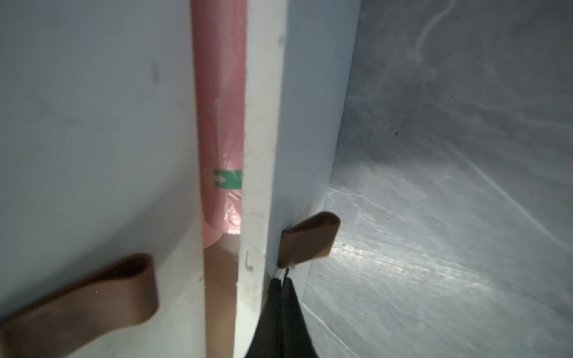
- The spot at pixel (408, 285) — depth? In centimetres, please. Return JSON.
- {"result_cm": 12.9}
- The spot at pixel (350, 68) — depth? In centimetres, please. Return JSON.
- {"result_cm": 11.4}
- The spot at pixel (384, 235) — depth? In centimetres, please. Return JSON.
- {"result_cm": 12.9}
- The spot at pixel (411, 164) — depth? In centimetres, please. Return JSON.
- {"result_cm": 11.1}
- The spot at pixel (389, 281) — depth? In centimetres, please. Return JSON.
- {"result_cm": 13.4}
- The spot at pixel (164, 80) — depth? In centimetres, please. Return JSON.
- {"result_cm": 6.7}
